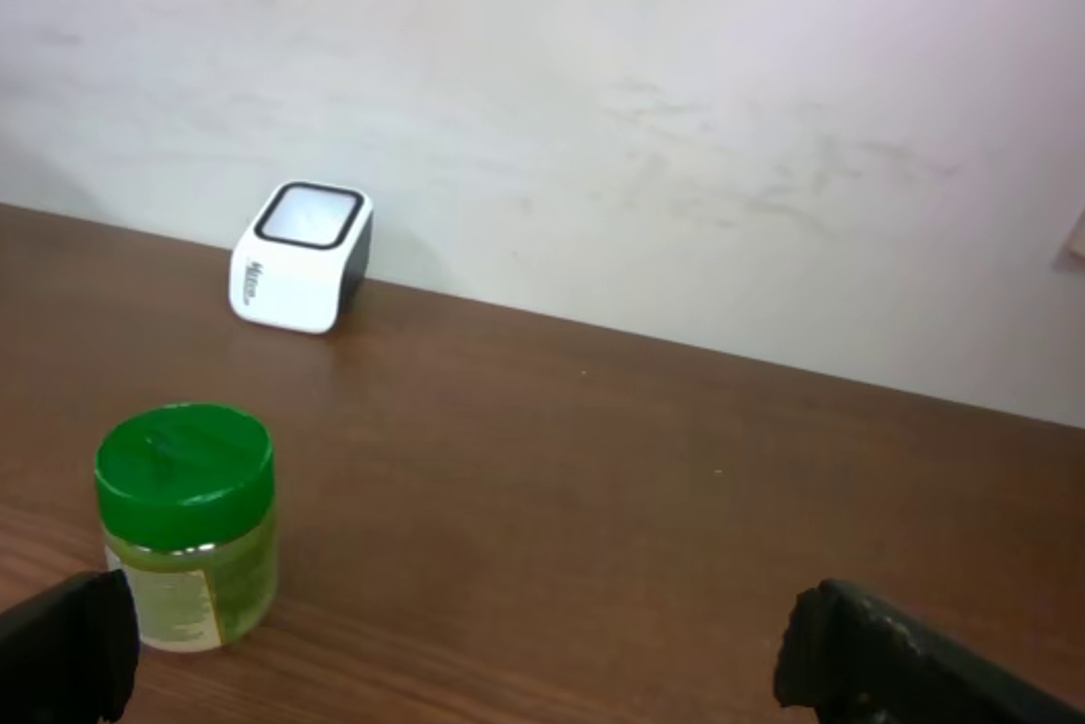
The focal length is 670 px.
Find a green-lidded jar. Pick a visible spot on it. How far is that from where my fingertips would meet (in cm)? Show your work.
Where the fingertips would meet: at (450, 614), depth ~ 9.5 cm
Green-lidded jar: at (184, 456), depth ~ 25.7 cm
Ahead = object depth - fingertip depth = 25.7 - 9.5 = 16.2 cm
Right of the fingertips ~ -10.3 cm
Down from the fingertips ~ -0.1 cm
Total distance = sqrt(ahead**2 + right**2 + down**2) = sqrt(16.2**2 + (-10.3)**2 + (-0.1)**2) = 19.2 cm
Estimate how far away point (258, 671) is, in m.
0.277
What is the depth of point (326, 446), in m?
0.416
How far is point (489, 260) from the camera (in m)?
0.622
